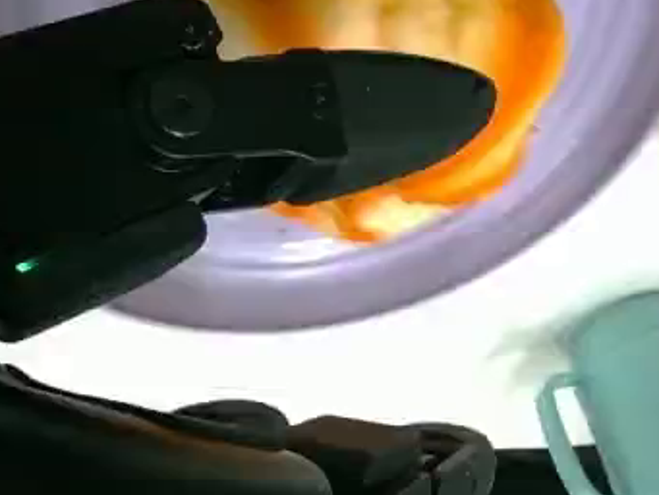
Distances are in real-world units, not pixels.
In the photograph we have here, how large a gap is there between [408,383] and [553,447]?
0.080 meters

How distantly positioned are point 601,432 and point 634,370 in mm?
33

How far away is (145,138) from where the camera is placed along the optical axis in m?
0.081

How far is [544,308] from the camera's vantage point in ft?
1.143

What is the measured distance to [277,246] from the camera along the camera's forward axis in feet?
0.844

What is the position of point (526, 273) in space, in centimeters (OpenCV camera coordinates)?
(8.4, 1.1, 32.0)

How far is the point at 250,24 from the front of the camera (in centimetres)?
16.1

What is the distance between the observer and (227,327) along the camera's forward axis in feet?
0.828

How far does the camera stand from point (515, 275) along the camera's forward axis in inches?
12.60

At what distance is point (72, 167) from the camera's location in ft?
0.256

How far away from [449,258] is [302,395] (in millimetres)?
134

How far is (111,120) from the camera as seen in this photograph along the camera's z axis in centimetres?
8.1

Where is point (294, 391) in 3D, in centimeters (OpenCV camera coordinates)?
(-1.7, 7.0, 36.2)

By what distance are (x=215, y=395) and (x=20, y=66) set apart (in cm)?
28.7

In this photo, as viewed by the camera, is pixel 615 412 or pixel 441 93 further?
pixel 615 412

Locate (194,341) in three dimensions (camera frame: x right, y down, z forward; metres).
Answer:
(-0.055, 0.039, 0.311)

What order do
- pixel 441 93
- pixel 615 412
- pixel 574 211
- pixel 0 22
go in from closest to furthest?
1. pixel 441 93
2. pixel 0 22
3. pixel 574 211
4. pixel 615 412

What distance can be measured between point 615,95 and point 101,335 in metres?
0.202

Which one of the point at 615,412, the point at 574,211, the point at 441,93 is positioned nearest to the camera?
the point at 441,93

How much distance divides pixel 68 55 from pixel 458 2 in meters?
0.102

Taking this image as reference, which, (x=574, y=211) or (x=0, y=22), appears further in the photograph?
(x=574, y=211)

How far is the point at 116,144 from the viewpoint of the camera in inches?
3.20
